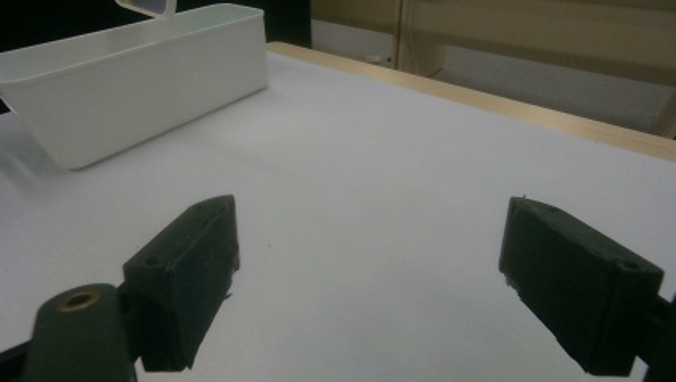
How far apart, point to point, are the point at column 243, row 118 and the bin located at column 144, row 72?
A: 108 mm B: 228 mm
A
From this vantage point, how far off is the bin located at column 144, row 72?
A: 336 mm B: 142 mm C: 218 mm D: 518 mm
A
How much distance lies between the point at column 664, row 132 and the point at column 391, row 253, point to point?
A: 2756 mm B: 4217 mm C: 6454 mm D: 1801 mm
D
